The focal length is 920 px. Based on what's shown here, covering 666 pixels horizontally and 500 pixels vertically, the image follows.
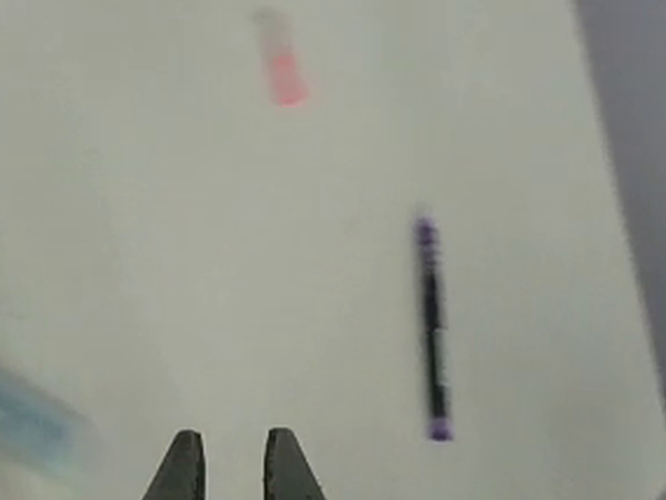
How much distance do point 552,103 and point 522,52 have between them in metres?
0.042

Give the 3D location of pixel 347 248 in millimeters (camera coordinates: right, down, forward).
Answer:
(6, 0, 443)

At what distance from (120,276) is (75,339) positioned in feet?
0.102

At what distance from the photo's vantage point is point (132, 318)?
0.347 meters

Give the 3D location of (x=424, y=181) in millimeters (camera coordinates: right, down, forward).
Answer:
(47, -35, 493)

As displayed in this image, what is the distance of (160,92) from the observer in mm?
369

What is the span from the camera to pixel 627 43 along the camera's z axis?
0.681m

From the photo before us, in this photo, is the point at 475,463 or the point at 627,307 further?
the point at 627,307

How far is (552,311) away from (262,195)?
0.249 m

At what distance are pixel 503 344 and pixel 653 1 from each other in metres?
0.284

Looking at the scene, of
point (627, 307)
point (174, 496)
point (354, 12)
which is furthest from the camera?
point (627, 307)

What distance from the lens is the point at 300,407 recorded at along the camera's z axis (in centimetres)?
41.0

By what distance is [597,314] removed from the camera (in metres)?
0.622

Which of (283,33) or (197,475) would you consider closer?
(197,475)

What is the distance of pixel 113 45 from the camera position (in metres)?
0.353

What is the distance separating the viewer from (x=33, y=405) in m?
0.310

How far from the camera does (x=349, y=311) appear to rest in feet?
1.442

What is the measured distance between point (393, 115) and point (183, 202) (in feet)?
0.488

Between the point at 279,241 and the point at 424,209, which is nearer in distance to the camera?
the point at 279,241

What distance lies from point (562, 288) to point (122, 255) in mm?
331

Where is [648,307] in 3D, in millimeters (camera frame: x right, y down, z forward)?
(245, 46, 740)

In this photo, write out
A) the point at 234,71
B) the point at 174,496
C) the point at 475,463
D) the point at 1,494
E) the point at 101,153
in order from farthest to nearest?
1. the point at 475,463
2. the point at 234,71
3. the point at 101,153
4. the point at 1,494
5. the point at 174,496

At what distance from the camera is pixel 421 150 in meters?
0.494
